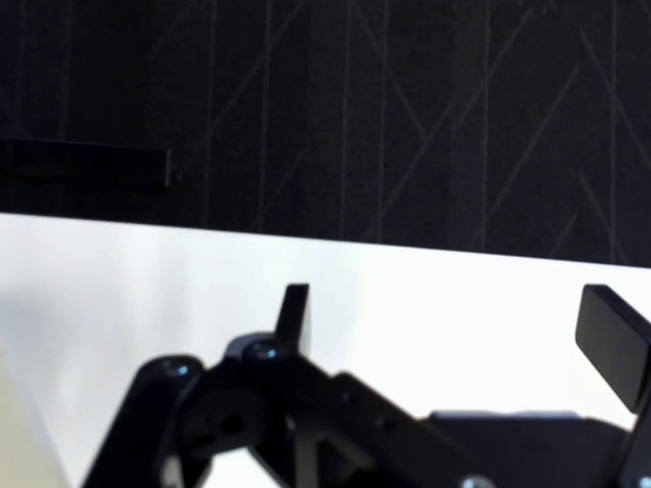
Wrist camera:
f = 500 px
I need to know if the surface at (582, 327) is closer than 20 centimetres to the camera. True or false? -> True.
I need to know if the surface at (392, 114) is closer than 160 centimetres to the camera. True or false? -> True.
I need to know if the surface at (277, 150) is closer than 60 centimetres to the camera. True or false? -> False.
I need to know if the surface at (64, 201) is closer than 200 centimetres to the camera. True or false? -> True.
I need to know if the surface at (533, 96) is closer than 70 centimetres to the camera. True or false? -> False.
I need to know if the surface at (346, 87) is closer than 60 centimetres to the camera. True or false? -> False.
